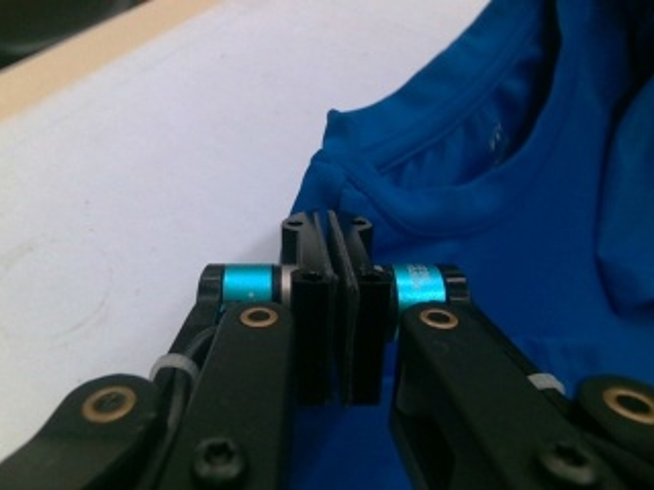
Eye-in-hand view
how far away is pixel 21,350 from the camera in this shot
A rough figure will do. Write numbers in words.
Answer: One hundred sixty-three millimetres
Now determine: pixel 368,370 or pixel 115,54, which is farther from the camera?
Answer: Pixel 115,54
i need the depth for pixel 293,174
A rough figure will do. Write numbers in words.
Answer: Two hundred twenty-eight millimetres
distance pixel 115,54 and pixel 70,280
A rough figure will do. Write numbers in words.
Answer: One hundred seventy-nine millimetres
